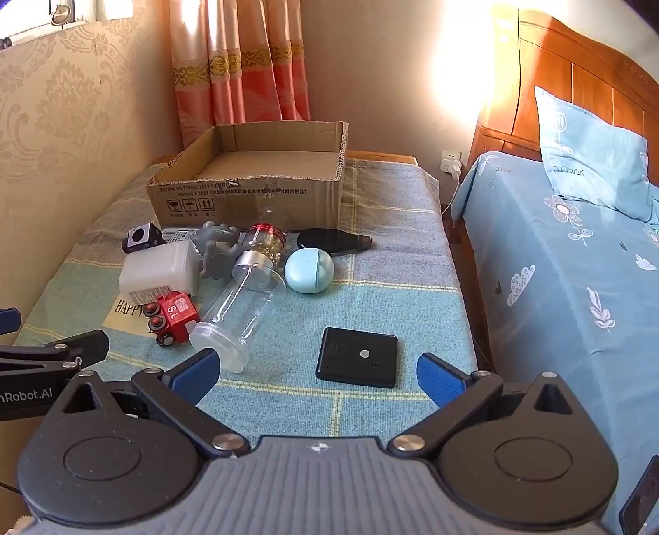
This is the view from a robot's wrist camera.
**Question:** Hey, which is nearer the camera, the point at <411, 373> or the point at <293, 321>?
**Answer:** From the camera's viewpoint, the closer of the point at <411, 373> and the point at <293, 321> is the point at <411, 373>.

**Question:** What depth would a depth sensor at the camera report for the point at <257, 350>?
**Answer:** Relative to the camera, the point at <257, 350> sits at a depth of 27.1 cm.

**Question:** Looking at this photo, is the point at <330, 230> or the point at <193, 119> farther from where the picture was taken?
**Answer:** Of the point at <330, 230> and the point at <193, 119>, the one sitting further away is the point at <193, 119>.

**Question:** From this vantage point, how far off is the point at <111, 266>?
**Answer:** From where the picture was taken, the point at <111, 266> is about 34.9 cm away.

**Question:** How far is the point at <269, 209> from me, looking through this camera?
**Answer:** The z-distance from the camera to the point at <269, 209> is 35.6 cm.

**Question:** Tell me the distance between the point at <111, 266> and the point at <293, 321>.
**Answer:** The distance separating the point at <111, 266> and the point at <293, 321> is roughly 27.1 cm.

